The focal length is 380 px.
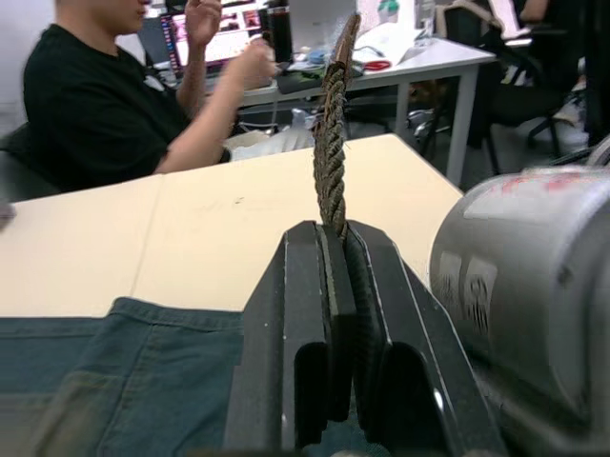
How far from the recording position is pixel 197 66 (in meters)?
1.011

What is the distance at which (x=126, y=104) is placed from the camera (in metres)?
0.796

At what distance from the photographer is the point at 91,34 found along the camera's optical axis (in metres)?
0.801

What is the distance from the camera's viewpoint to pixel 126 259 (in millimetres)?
456

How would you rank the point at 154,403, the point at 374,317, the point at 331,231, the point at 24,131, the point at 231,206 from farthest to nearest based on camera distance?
the point at 24,131, the point at 231,206, the point at 154,403, the point at 331,231, the point at 374,317

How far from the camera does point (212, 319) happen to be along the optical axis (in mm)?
347

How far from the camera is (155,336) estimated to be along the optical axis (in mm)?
331

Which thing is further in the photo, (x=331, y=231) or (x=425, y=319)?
(x=331, y=231)

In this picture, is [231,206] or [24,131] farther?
[24,131]

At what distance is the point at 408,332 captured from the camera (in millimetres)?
61

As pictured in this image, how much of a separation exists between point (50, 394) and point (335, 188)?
32.1 cm

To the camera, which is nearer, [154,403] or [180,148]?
[154,403]

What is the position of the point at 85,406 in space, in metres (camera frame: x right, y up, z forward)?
(-0.162, -0.132, 0.275)

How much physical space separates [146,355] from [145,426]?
0.064 m

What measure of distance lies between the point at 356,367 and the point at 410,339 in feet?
0.042

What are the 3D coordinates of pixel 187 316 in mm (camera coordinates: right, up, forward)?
(-109, -83, 350)

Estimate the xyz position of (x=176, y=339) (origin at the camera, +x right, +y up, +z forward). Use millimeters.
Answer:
(-112, -98, 329)

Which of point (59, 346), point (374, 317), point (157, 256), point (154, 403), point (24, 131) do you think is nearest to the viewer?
point (374, 317)

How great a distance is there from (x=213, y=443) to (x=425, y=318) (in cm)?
24.0

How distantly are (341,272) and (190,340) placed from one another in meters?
0.293

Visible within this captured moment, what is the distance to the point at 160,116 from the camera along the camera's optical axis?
0.883 metres

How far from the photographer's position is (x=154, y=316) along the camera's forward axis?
1.140 feet

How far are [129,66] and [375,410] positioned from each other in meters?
1.013
